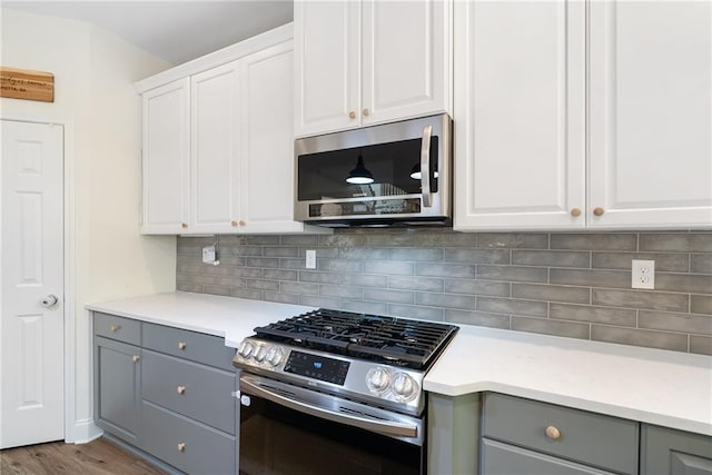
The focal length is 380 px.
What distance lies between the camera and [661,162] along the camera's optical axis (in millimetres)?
1193

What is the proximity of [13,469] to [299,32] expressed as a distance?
2922mm

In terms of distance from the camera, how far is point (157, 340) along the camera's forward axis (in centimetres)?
209

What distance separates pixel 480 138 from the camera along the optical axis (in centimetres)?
147

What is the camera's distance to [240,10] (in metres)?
2.28

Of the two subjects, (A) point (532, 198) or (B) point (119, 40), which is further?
(B) point (119, 40)

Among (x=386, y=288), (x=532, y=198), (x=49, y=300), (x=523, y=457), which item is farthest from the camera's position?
(x=49, y=300)

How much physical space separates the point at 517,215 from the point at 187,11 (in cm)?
228

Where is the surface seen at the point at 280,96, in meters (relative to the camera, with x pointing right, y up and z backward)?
(-0.41, 0.77, -2.05)

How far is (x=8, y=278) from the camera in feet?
7.75

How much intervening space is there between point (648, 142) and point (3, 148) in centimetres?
333

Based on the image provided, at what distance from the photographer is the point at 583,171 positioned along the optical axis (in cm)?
130

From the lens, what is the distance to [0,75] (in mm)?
2324

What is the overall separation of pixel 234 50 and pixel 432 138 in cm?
144

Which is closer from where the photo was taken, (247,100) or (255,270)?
(247,100)

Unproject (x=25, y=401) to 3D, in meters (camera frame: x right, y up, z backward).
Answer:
(-2.11, -1.04, -2.41)

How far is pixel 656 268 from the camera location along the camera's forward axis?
148 centimetres

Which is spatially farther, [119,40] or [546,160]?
[119,40]

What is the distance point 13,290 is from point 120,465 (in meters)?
1.28

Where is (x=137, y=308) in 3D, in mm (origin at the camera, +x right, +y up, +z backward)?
(-1343, -437, -2320)

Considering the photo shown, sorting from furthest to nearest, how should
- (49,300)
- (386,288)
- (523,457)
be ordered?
(49,300) > (386,288) > (523,457)

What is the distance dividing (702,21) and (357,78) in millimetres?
1179

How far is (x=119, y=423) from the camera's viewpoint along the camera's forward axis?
7.65ft
